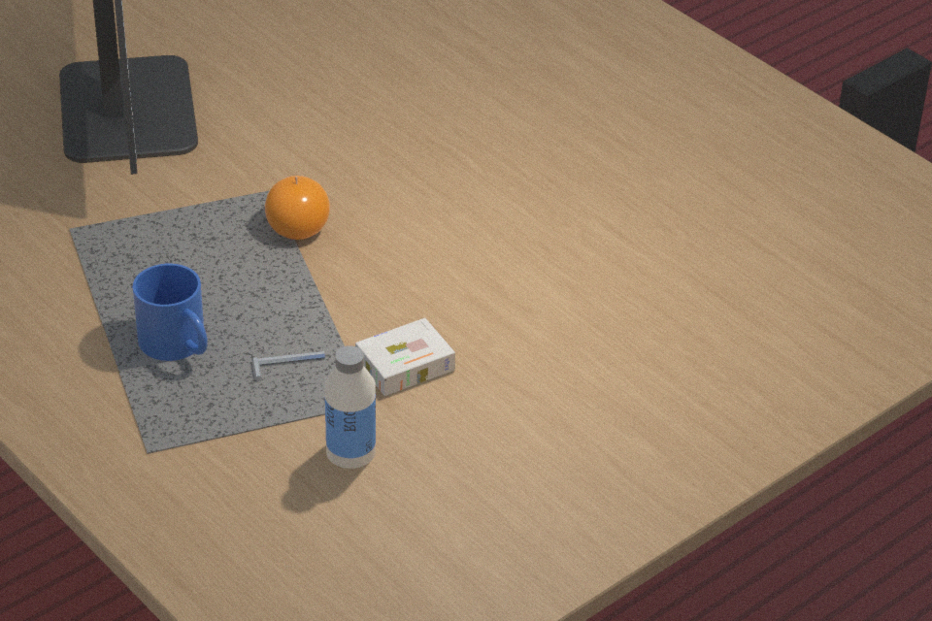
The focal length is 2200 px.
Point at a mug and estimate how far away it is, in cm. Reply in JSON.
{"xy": [169, 312], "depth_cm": 244.8}
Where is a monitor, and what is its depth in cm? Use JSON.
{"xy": [104, 102], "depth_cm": 282.4}
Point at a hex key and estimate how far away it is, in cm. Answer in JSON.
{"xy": [282, 359], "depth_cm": 249.1}
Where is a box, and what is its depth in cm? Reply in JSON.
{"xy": [407, 356], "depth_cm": 247.0}
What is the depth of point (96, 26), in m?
2.75
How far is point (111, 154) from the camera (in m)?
2.78
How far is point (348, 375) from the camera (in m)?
2.30
